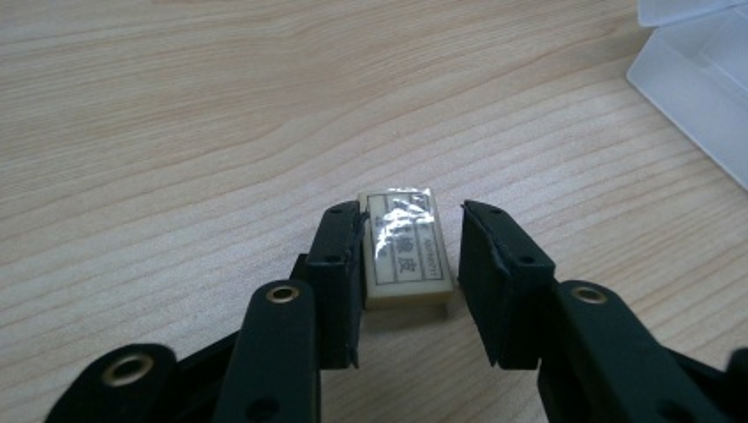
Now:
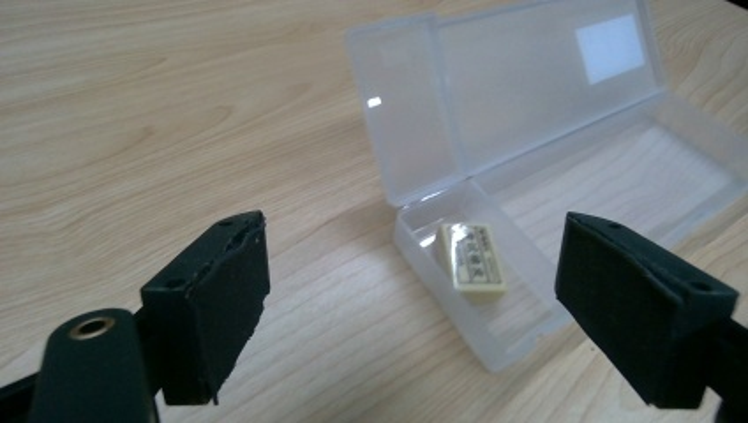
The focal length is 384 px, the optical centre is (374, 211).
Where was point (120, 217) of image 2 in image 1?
[341, 32]
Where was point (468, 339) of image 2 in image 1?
[731, 166]
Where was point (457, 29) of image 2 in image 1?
out of view
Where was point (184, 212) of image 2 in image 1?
[400, 32]
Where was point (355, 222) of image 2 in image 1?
[577, 56]
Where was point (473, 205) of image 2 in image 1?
[726, 41]
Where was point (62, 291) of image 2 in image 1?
[302, 83]
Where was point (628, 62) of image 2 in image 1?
out of view
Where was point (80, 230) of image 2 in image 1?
[306, 38]
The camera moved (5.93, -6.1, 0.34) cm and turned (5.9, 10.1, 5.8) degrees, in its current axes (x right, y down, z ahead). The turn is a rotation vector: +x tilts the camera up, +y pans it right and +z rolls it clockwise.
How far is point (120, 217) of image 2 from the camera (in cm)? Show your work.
In image 1: (341, 32)
Lens distortion: small
Without the rotation = (341, 32) rotated by (-5.9, -10.1, -5.8) degrees = (258, 80)
Disparity in x = 258 - 120 = 138 px
Pixels from centre = 258 - 374 = -116 px
Depth = (focal length * move right - pixels from centre * move ahead) / disparity = (384 * 5.93 - (-116) * 0.34) / 138 = (2277.12 - (-39.44)) / 138 = 2316.56 / 138 = 16.8 cm
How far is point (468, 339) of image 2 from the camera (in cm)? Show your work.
In image 1: (731, 166)
Lens distortion: small
Without the rotation = (731, 166) rotated by (-5.9, -10.1, -5.8) degrees = (616, 181)
Disparity in y = 181 - 339 = -158 px
Pixels from centre = 181 - 211 = -30 px
Depth = (focal length * move down - pixels from centre * move ahead) / disparity = (384 * (-6.1) - (-30) * 0.34) / (-158) = (-2342.4 - (-10.2)) / (-158) = -2332.2 / (-158) = 14.8 cm
